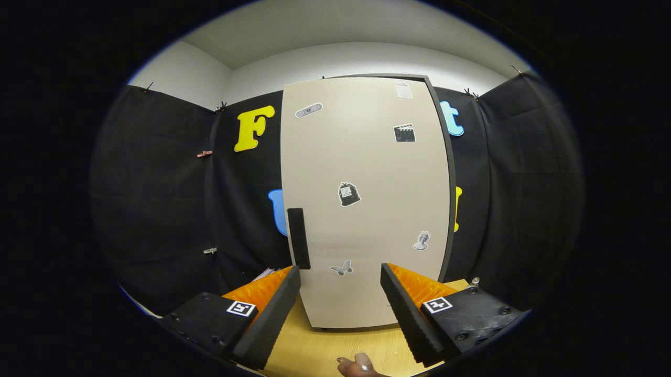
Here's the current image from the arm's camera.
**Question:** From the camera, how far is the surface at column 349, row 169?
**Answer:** Somewhere near 35.6 cm.

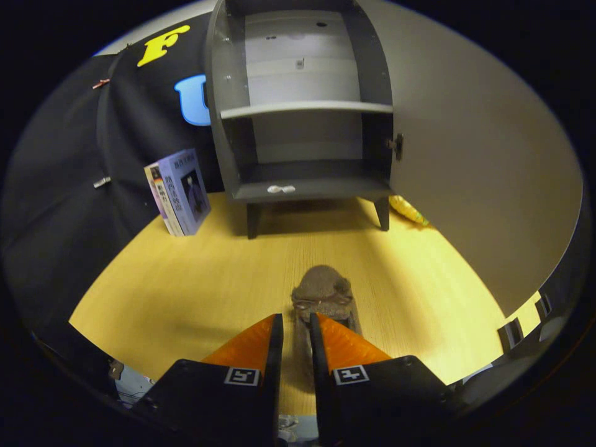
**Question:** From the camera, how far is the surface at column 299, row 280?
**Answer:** Somewhere near 34.6 cm.

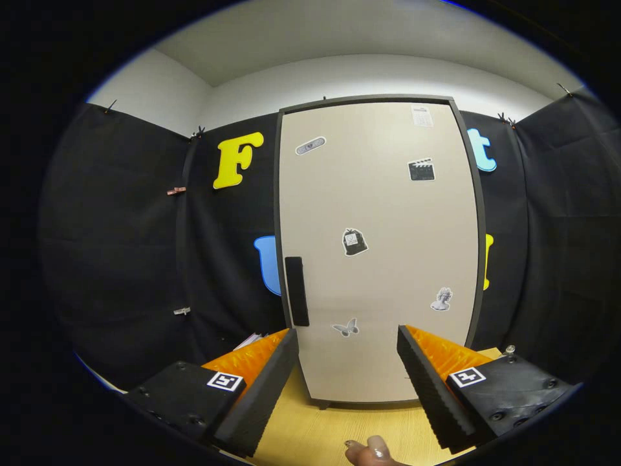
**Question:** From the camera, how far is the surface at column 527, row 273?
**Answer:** Somewhere near 61.4 cm.

